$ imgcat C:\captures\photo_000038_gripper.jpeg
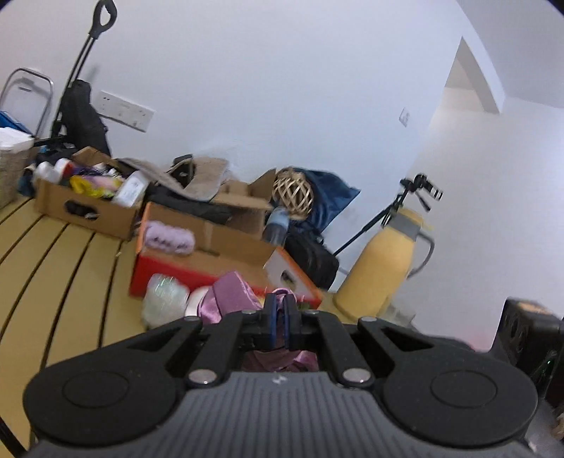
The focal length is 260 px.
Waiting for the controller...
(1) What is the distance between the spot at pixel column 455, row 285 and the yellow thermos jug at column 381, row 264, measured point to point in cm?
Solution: 174.9 cm
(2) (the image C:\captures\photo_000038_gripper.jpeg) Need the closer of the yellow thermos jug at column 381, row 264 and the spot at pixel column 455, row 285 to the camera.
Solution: the yellow thermos jug at column 381, row 264
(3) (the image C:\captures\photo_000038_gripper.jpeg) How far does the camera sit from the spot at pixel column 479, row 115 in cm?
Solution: 191.5 cm
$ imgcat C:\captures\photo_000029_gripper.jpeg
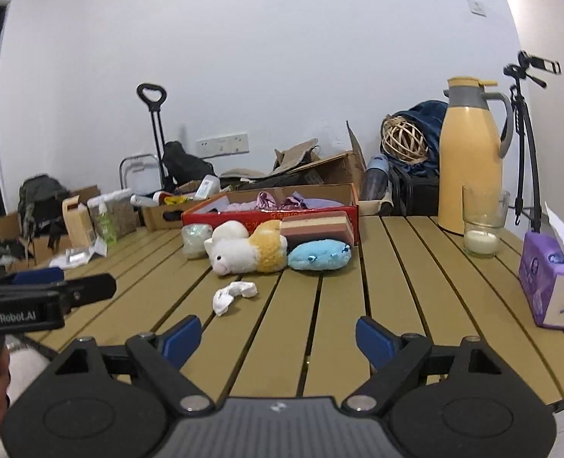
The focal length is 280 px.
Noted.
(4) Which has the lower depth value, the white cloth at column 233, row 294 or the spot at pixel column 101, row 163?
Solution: the white cloth at column 233, row 294
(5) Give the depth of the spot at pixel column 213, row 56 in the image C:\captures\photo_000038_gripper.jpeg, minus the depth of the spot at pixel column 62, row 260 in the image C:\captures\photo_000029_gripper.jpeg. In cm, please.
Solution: 26.2 cm
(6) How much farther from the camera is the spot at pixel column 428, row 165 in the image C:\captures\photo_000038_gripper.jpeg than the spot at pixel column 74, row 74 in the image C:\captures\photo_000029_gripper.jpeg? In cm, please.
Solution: 111.4 cm
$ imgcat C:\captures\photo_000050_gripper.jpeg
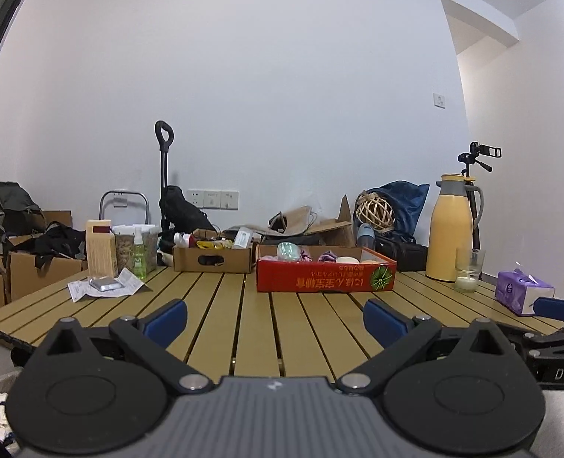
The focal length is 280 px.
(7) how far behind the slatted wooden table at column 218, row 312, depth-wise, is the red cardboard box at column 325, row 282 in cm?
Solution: 12.9 cm
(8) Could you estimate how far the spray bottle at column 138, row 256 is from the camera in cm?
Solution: 61.8 cm
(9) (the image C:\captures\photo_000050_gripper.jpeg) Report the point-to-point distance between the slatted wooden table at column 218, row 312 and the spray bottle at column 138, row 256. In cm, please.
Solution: 29.7 cm
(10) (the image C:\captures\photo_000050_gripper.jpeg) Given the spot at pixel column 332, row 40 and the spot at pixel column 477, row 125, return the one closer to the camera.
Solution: the spot at pixel column 332, row 40
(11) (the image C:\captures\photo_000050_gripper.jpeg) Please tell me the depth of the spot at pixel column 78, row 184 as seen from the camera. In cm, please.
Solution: 121.9 cm
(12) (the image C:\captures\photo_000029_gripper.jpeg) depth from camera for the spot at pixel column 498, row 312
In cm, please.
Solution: 24.1 cm
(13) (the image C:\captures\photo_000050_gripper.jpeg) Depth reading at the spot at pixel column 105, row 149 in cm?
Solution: 122.1 cm
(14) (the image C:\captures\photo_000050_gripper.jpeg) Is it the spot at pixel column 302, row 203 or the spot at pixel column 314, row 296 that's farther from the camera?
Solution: the spot at pixel column 302, row 203
